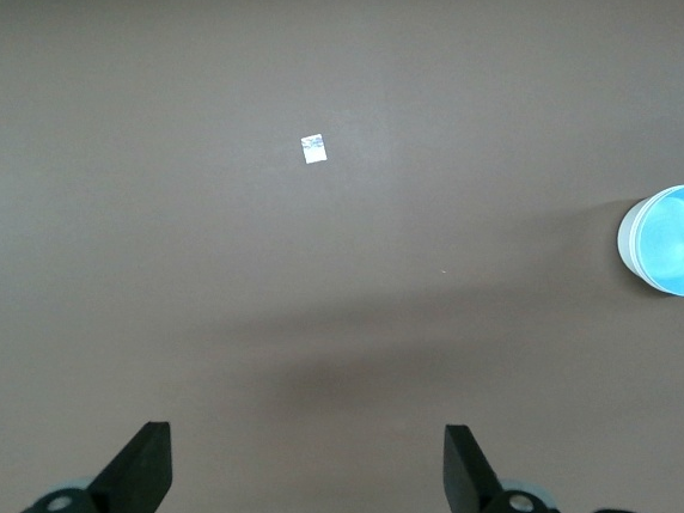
**Question:** Find a blue bowl and give the pixel.
**Answer:** x=677, y=239

**Question:** From the camera, how far is the small pale tag at x=313, y=148? In metres, please.
**Answer:** 0.536 meters

**Question:** Estimate depth: the surface at x=615, y=254. In metres, please.
**Answer:** 0.544 meters

